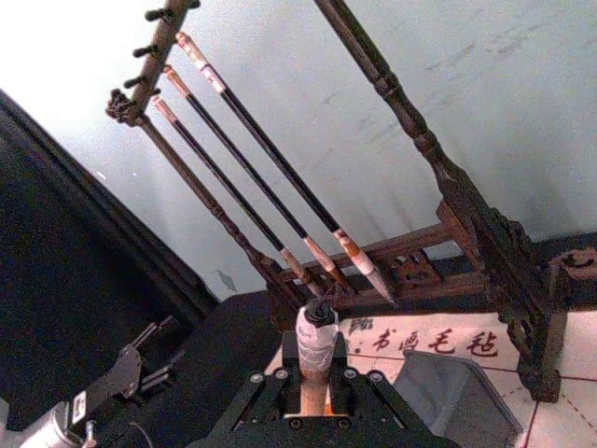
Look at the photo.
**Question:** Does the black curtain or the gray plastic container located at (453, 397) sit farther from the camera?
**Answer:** black curtain

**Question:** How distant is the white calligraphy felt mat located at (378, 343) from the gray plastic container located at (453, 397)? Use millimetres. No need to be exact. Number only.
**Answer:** 184

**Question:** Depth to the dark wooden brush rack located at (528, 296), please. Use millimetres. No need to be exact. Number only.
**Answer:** 233

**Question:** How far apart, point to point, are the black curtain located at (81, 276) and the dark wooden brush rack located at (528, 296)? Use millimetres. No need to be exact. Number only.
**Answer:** 977

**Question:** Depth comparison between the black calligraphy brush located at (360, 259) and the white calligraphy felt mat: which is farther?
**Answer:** white calligraphy felt mat

